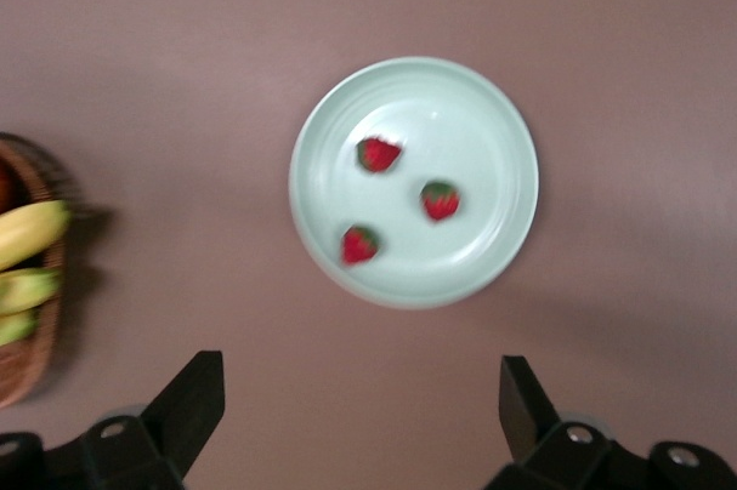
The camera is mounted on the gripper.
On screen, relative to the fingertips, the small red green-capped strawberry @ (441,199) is higher.
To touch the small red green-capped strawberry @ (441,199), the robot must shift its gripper 5 centimeters to the right, 5 centimeters up and 21 centimeters forward.
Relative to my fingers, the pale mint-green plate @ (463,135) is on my right.
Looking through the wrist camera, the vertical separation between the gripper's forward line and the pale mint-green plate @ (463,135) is 10 centimeters up.
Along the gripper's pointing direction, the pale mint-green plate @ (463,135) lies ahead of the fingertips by 23 centimeters.
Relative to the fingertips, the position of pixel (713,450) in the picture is lower.
